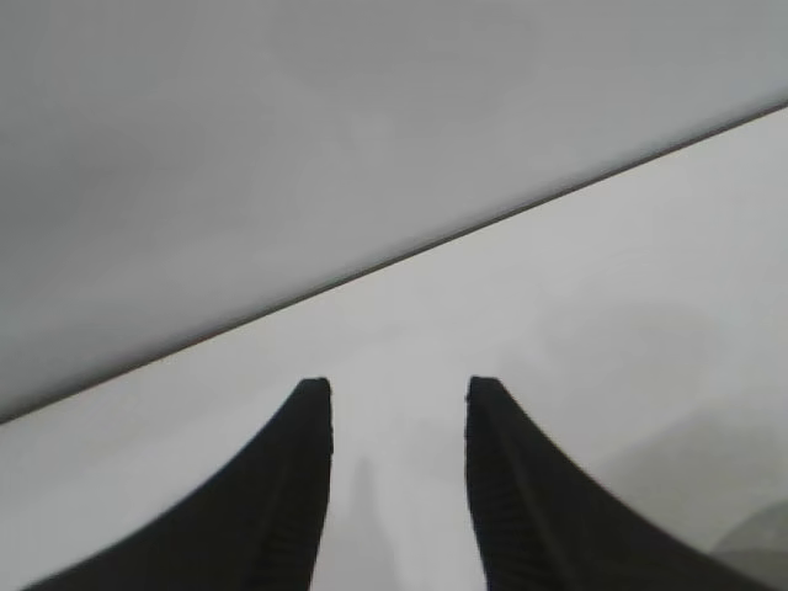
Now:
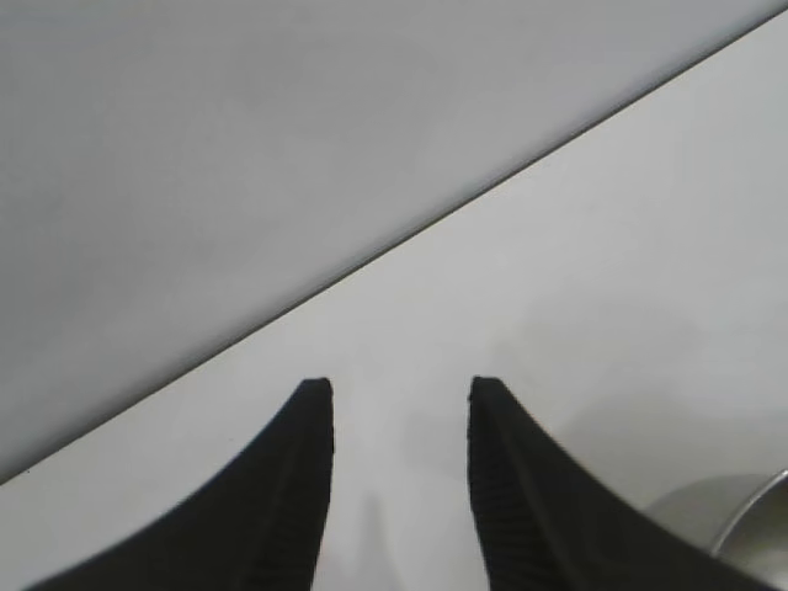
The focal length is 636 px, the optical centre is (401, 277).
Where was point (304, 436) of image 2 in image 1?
on the gripper
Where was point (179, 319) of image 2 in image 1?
[318, 243]
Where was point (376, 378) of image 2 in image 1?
[495, 335]
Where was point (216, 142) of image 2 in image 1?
[405, 71]
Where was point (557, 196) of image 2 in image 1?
[700, 185]
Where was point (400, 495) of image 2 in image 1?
hidden
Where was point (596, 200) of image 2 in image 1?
[741, 195]
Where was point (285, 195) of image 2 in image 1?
[446, 137]
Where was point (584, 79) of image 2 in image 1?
[753, 67]
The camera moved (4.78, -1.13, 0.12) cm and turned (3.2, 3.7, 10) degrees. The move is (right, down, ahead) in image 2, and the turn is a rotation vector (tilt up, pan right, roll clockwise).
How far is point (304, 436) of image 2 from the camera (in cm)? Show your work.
Same point in image 1: it moves with the camera, so can't triangulate
Depth by eye ≈ 9.6 cm
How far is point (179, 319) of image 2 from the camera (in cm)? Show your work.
Same point in image 1: (318, 243)
Lens distortion: small
With the camera's turn undone = (318, 243) rotated by (-3.2, -3.7, -10) degrees = (274, 297)
Parallax in x = 274 - 179 = 95 px
Pixels from centre = 274 - 401 = -127 px
Depth = (focal length × move right - pixels from centre × move ahead) / parallax = (636 × 4.78 - (-127) × 0.12) / 95 = (3040.08 - (-15.24)) / 95 = 3055.32 / 95 = 32.2 cm
